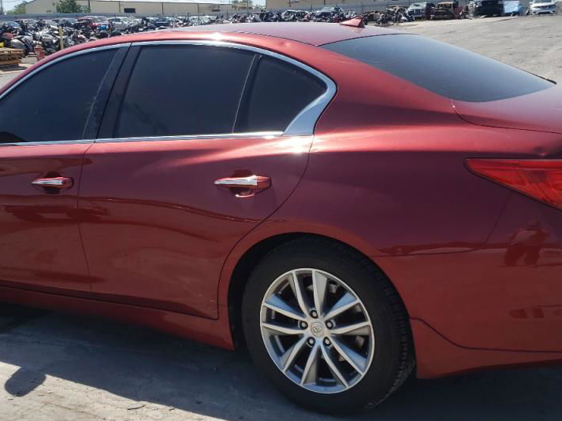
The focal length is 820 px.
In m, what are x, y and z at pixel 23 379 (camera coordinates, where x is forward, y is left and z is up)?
(4.06, 1.29, -0.85)

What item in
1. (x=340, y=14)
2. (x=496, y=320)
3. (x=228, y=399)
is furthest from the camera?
(x=340, y=14)

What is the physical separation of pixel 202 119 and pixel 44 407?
1.52 m

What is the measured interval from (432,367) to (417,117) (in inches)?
39.2

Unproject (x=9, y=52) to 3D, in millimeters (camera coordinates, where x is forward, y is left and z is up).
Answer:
(32127, 10652, 6200)

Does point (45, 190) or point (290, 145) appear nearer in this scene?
point (290, 145)

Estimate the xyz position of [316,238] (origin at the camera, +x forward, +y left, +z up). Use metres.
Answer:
(3.37, -0.14, -0.12)

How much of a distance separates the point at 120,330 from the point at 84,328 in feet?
0.74

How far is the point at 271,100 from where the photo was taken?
367cm

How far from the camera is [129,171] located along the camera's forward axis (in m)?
3.86

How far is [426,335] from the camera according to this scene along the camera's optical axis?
321 cm

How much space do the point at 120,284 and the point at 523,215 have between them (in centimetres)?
196

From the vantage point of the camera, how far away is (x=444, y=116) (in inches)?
129

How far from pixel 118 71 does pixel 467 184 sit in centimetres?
198

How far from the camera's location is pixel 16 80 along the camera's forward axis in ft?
15.0

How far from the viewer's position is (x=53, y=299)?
430 cm

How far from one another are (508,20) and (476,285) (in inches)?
1579

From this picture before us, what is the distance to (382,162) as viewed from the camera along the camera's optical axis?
10.6 ft

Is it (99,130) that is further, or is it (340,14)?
(340,14)

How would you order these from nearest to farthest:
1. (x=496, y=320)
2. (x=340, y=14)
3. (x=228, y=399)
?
(x=496, y=320)
(x=228, y=399)
(x=340, y=14)

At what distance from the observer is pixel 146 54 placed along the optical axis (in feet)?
13.5

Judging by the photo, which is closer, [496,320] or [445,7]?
[496,320]

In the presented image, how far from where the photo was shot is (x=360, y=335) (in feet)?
11.1
